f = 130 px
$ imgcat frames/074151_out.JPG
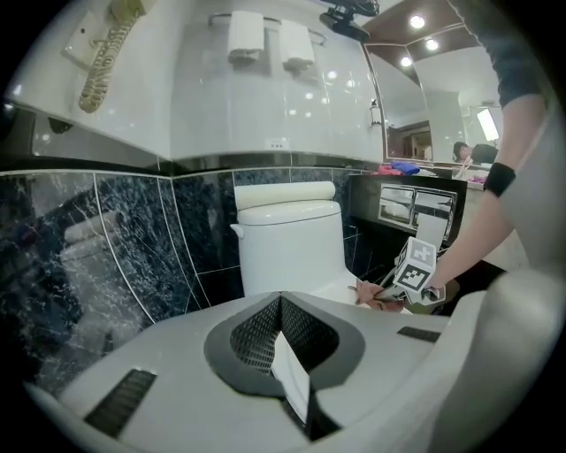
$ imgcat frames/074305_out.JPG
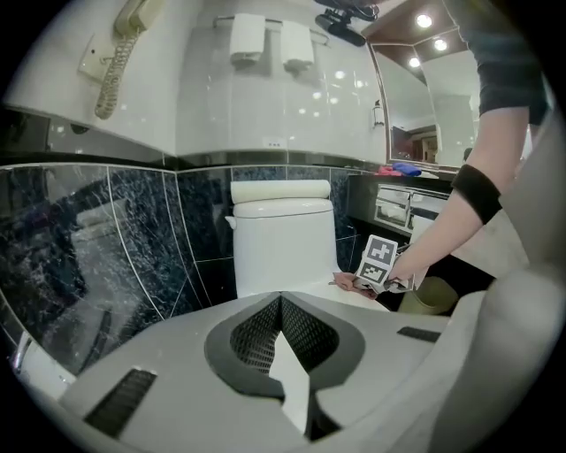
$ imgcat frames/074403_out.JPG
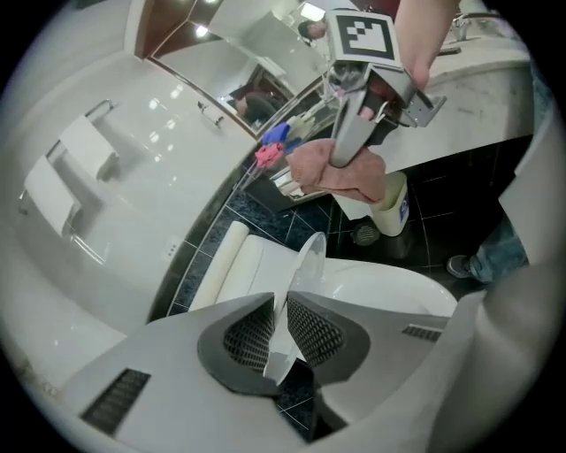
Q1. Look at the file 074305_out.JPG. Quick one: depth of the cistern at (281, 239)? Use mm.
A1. 415 mm

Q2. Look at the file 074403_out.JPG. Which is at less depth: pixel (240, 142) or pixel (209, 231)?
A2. Pixel (209, 231)

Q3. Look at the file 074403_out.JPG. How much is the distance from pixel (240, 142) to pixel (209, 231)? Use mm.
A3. 532 mm

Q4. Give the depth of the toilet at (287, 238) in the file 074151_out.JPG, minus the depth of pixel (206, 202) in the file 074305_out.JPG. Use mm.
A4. -120 mm

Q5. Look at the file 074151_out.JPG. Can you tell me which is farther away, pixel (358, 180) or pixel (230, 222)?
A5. Pixel (358, 180)

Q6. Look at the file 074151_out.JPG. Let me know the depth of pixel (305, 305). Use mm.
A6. 80 mm

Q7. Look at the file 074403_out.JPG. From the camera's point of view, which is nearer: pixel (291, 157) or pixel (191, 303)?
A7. Pixel (291, 157)

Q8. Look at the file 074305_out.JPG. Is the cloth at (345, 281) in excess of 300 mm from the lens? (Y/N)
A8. Y

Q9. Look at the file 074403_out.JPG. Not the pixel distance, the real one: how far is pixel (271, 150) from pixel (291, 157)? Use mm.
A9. 508 mm

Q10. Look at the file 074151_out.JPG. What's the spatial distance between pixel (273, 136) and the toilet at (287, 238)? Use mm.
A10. 399 mm

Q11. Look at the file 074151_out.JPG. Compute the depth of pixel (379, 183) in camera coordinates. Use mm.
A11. 499 mm

